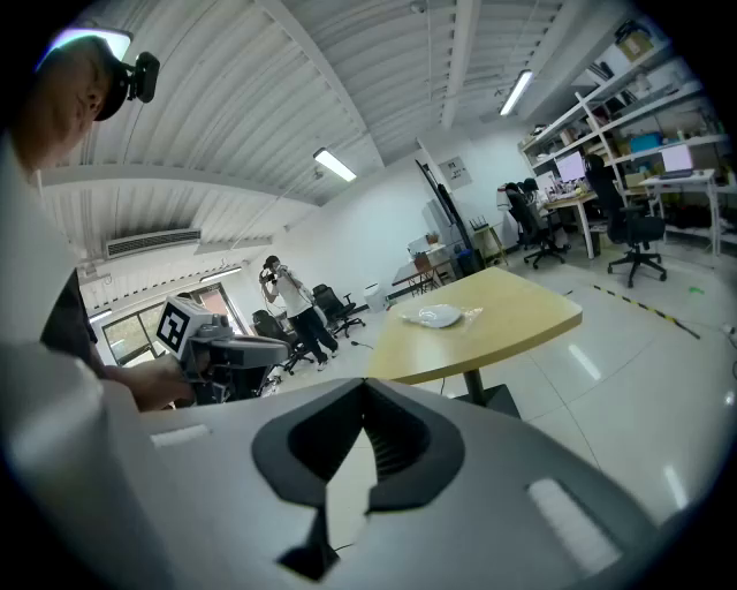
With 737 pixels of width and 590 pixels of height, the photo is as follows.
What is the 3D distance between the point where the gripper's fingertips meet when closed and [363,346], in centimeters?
250.3

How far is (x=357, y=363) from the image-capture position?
211.3 cm

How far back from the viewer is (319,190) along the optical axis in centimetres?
351.2

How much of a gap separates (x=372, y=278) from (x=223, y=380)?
384.8 centimetres

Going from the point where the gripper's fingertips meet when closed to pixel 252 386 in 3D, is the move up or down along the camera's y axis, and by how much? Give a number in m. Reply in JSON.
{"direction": "down", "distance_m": 0.104}

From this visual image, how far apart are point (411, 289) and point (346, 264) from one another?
1.65 m

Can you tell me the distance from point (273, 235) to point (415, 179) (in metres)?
3.97

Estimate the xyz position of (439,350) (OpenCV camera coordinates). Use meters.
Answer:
(0.196, 0.157, 0.436)

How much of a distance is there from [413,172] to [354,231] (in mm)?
1838

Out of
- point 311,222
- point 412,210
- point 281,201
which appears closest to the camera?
point 281,201

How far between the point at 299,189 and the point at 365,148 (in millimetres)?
1499

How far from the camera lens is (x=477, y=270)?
6.600ft

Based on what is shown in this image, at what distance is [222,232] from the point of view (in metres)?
2.86

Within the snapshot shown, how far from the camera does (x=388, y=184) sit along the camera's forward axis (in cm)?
340.3

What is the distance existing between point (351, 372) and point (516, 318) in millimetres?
1930

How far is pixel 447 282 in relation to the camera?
10.461 feet

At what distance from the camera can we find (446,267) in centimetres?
341.5

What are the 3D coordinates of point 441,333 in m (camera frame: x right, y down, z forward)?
(0.232, 0.127, 0.507)

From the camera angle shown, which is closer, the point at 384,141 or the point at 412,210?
the point at 384,141

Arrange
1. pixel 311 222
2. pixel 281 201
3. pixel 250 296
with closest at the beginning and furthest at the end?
pixel 281 201, pixel 311 222, pixel 250 296

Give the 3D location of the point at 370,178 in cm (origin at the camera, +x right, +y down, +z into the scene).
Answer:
(8.1, -255.6, 347.4)

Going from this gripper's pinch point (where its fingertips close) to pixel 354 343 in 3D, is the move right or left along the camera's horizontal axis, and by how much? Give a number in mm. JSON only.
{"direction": "left", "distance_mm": 188}

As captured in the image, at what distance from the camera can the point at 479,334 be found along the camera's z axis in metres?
0.41

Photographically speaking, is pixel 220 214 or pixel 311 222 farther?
pixel 311 222

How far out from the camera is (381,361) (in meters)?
0.53

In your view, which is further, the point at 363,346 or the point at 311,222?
the point at 311,222

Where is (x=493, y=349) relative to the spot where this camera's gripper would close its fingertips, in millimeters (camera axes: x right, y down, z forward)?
(292, 76, 224)
